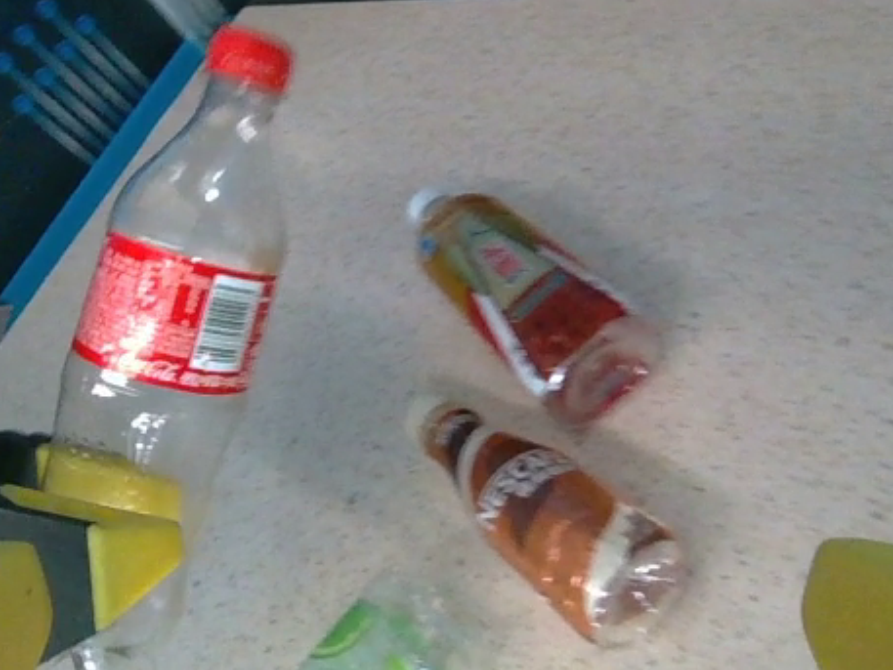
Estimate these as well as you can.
### For someone standing behind the camera and facing the same way, is the brown bottle at (555, 524) to their left or right of the held bottle at (176, 327)?
right

### If this photo were rotated 180 degrees, which would then sit nearer the top edge, the brown bottle at (555, 524) or the held bottle at (176, 327)?
the brown bottle

### From which side of the photo should a sideways-moving cover start so that the brown bottle at (555, 524) stays visible longer than the held bottle at (176, 327), right or left?
left

